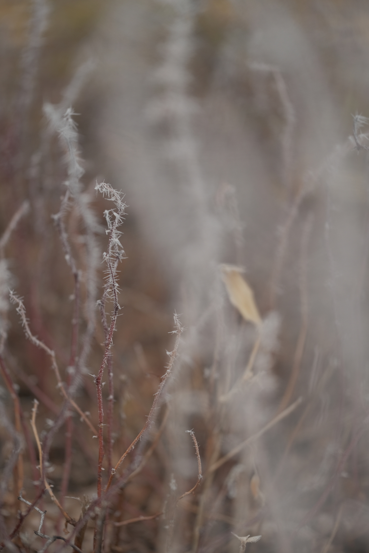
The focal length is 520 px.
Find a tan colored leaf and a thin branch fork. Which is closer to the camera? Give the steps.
Tan colored leaf: pixel (240, 293), depth ≈ 31.2 cm
Thin branch fork: pixel (155, 400), depth ≈ 22.4 cm
Depths: 22.4 < 31.2
Answer: thin branch fork
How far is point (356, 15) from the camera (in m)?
0.40
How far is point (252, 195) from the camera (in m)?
0.43
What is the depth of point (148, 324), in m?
0.43
